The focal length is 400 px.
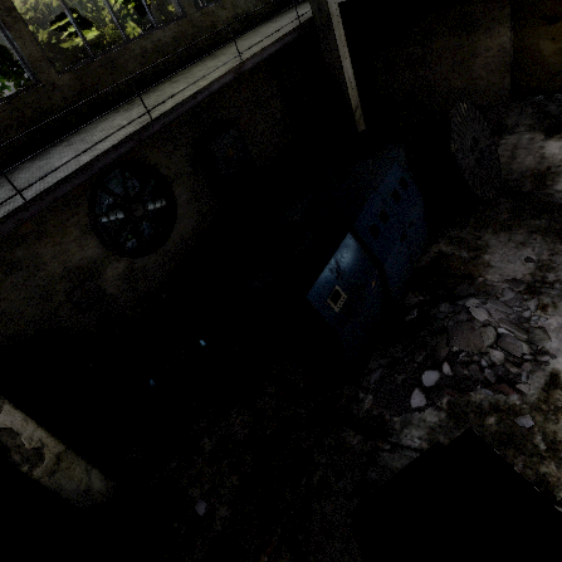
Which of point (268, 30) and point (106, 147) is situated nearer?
point (106, 147)

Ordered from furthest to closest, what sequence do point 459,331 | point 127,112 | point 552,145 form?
point 552,145 > point 127,112 > point 459,331

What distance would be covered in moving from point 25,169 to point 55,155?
514 mm

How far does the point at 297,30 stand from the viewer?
904cm

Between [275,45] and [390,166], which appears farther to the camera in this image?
[275,45]

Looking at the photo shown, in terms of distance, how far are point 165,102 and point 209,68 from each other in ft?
6.13

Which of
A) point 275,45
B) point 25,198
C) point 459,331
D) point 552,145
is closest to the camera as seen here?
point 25,198

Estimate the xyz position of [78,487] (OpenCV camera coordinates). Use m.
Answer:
(-2.77, 2.81, 5.85)

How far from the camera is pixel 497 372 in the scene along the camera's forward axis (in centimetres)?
561

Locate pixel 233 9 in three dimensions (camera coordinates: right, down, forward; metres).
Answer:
(-1.28, -7.39, 10.47)

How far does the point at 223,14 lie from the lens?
10227 millimetres

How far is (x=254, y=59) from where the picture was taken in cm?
809

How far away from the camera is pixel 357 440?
225 inches

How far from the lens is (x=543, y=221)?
7.45m

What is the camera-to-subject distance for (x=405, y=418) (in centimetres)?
570

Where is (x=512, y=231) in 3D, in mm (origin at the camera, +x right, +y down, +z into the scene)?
(4463, -963, 7538)

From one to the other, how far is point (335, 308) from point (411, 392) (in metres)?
1.67

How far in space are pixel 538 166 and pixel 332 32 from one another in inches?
225

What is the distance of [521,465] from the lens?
4802 millimetres

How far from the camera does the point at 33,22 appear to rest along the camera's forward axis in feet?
39.5

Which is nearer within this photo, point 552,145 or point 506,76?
point 552,145

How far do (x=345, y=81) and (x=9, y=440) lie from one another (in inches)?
387

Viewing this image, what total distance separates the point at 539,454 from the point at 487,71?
10.6 metres
